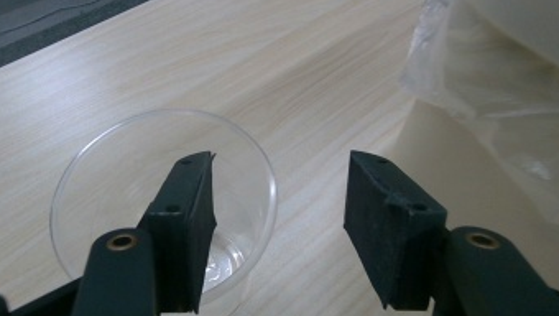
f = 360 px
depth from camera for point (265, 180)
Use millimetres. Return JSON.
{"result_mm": 223}
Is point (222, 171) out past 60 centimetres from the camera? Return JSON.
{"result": false}
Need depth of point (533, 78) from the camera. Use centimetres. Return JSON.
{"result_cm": 9.0}
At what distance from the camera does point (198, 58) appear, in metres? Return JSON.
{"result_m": 0.282}
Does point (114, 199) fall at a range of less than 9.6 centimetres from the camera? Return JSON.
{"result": false}
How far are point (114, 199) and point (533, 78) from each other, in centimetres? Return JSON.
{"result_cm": 20.6}
